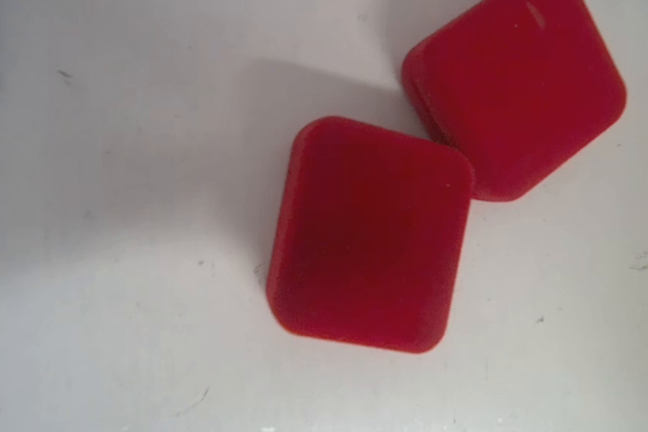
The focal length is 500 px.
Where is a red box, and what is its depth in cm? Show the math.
Pixel: (515, 89)
Edges: (470, 10), (568, 157)
Size in the image = √((568 − 470)² + (157 − 10)²) = 177 px
True size ≈ 5.6 cm
Depth = focal length × true size / size in the image = 500 × 5.6 / 177 = 15.8 cm
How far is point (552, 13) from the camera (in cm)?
16.5
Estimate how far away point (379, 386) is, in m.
0.17
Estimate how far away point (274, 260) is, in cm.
15.4
